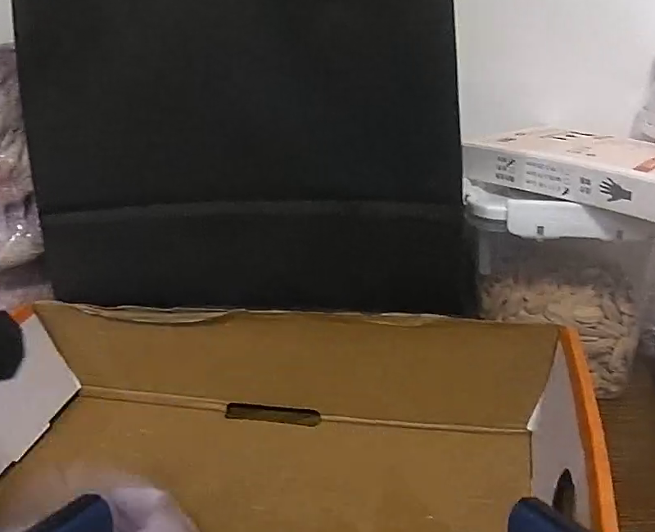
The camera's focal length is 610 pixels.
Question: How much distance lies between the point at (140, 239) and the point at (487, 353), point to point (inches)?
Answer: About 8.1 inches

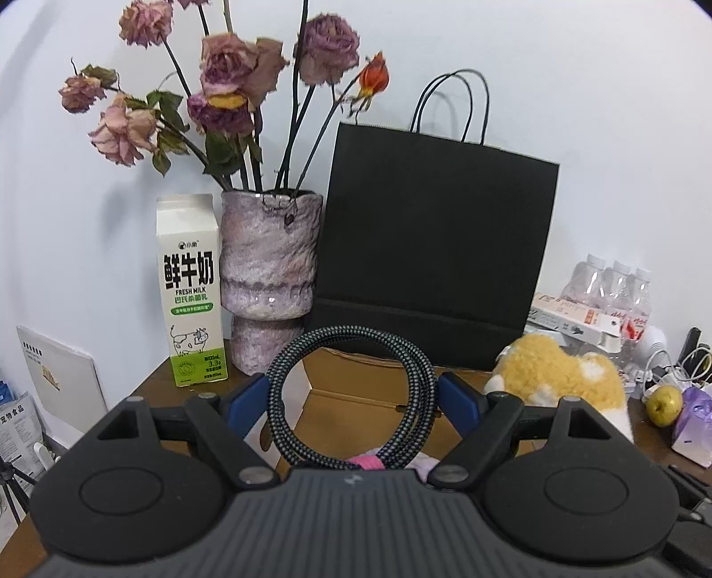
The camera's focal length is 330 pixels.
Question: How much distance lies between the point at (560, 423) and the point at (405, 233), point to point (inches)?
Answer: About 11.6 inches

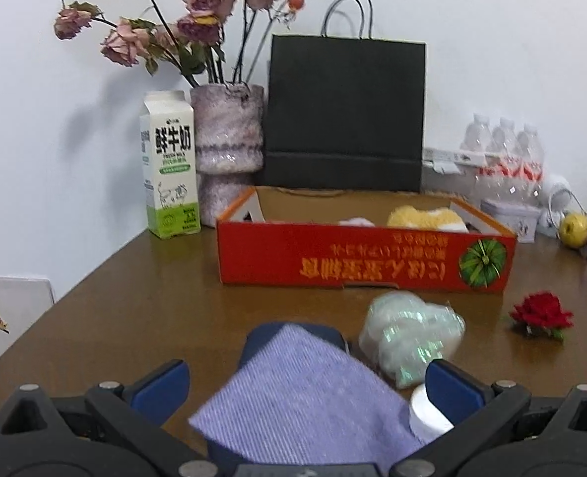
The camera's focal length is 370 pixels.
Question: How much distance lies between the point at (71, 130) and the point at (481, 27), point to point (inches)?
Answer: About 35.0 inches

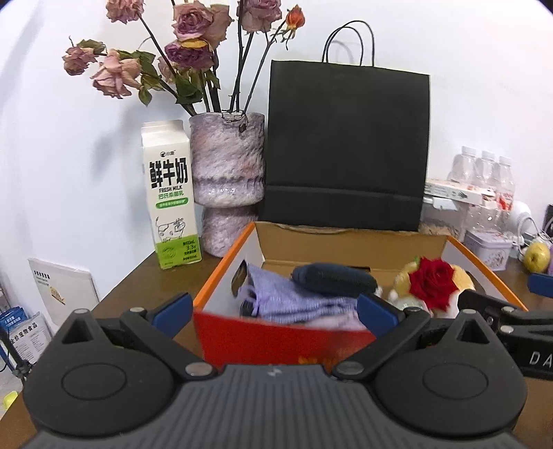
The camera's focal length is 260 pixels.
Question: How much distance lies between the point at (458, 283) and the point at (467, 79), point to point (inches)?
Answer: About 18.4 inches

